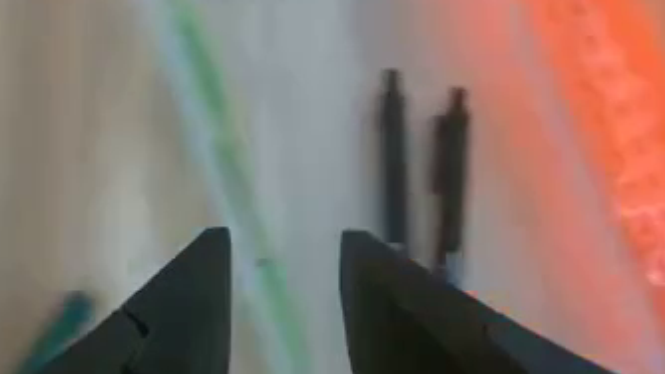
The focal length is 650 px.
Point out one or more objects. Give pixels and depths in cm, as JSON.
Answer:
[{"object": "green pen", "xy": [229, 160], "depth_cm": 21.7}]

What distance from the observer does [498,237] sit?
0.868 feet

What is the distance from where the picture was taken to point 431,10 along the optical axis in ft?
0.889

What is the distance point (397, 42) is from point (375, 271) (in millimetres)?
185

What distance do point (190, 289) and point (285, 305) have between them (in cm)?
13.9

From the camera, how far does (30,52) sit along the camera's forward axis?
0.192m

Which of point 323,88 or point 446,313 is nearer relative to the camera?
point 446,313

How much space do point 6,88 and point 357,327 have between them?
5.77 inches

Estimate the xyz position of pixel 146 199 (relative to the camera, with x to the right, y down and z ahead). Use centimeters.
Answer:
(-6.0, 0.4, 20.3)

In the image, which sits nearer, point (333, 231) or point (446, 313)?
point (446, 313)

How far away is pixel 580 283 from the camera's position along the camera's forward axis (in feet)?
0.887

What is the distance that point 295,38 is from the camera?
0.240m

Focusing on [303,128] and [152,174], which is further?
[303,128]

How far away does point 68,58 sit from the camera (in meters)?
0.198

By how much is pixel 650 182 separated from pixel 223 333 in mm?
274

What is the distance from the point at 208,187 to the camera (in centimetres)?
21.3

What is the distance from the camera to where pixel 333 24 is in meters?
0.249

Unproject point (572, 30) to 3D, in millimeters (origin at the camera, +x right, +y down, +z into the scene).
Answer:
(106, -71, 309)
